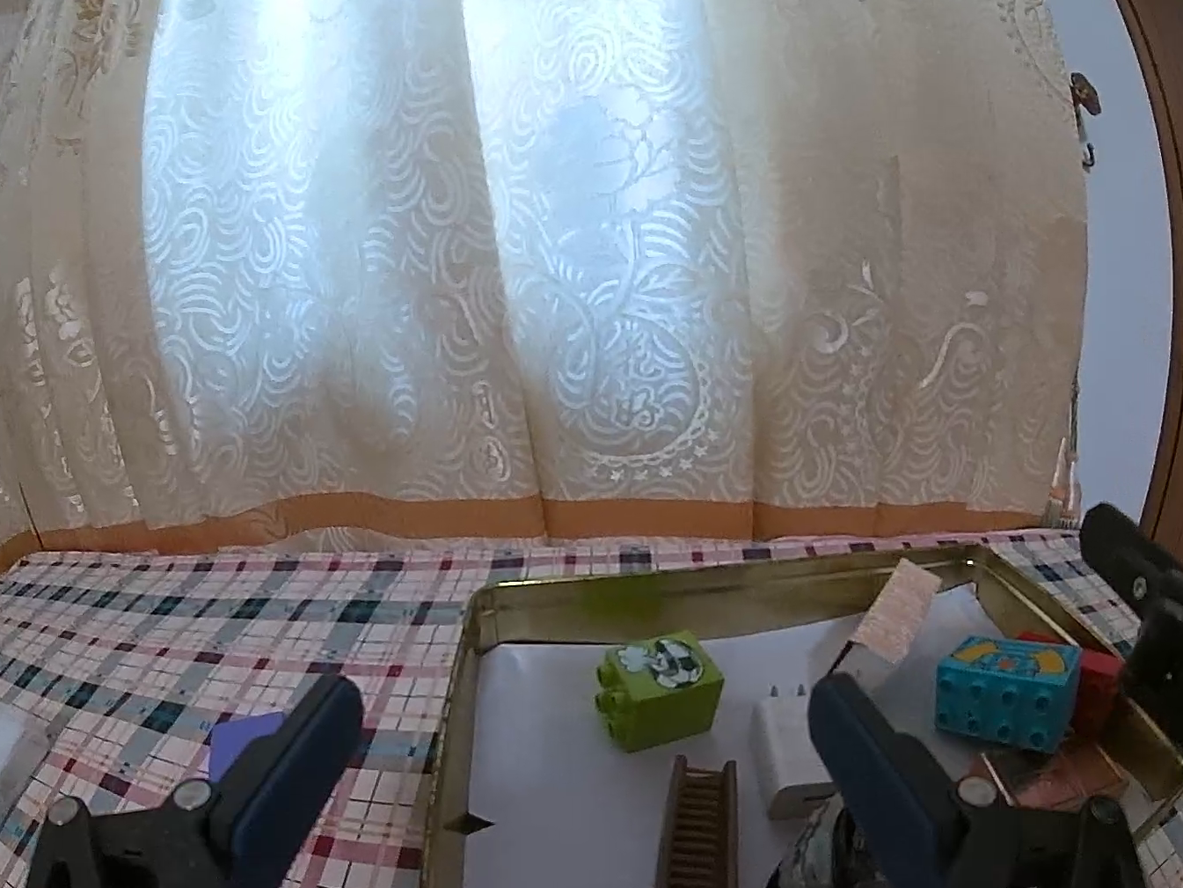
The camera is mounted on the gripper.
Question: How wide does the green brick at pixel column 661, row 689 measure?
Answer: 52 mm

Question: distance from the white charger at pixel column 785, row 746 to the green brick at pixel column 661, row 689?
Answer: 52 mm

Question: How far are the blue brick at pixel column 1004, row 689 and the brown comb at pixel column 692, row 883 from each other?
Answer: 143 mm

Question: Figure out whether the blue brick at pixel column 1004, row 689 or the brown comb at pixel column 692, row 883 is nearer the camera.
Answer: The brown comb

